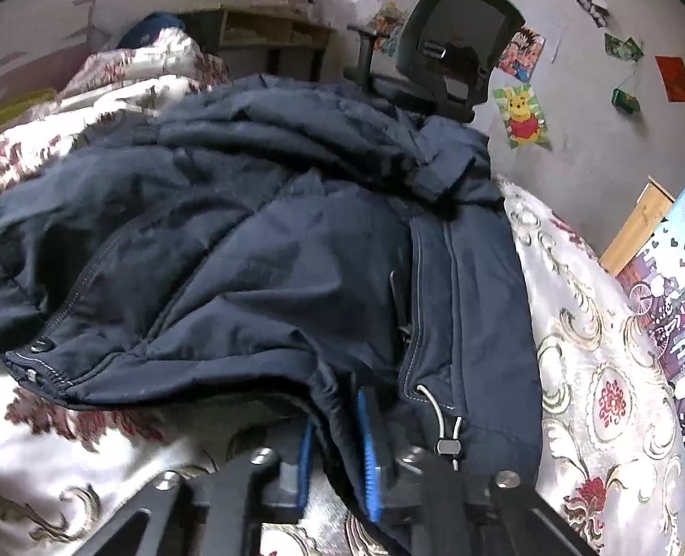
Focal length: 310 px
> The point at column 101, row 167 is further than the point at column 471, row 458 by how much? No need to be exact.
around 4 centimetres
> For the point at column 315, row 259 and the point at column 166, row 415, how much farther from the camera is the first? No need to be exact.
around 5 centimetres
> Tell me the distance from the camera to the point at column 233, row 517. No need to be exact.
around 5 centimetres
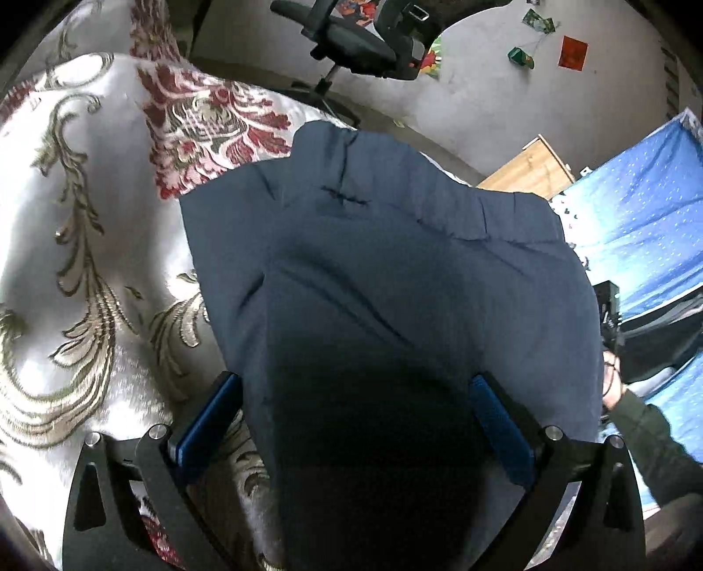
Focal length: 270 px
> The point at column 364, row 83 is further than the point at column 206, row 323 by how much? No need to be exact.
around 117 centimetres
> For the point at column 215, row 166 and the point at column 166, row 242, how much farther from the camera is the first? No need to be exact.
around 5 centimetres
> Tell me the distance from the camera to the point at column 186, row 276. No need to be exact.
around 13 centimetres
